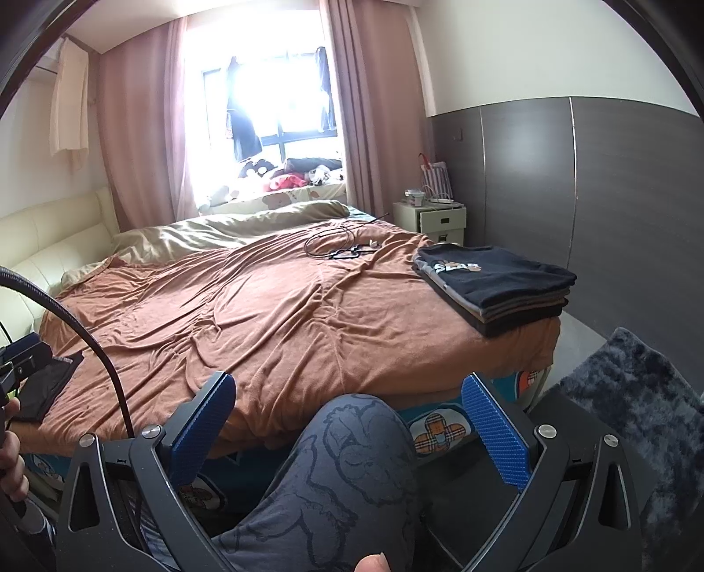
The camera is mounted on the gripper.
1. Given pixel [149, 404] and pixel [433, 192], return the one closer to the camera.
Pixel [149, 404].
2. What is the distance between the camera and pixel [448, 229]?
1939 mm.
3. Distance of pixel [302, 277] from the lens?
751 mm.
4. Judging from the image, how far is pixel [581, 230] from pixel [448, 229]?
1020 mm.
5. depth check: pixel [342, 367] beyond pixel [581, 230]?
No.
6. What distance separates pixel [190, 324] from the camera?
552 mm.
7. distance pixel [342, 367] and pixel [433, 192]
2053 mm.
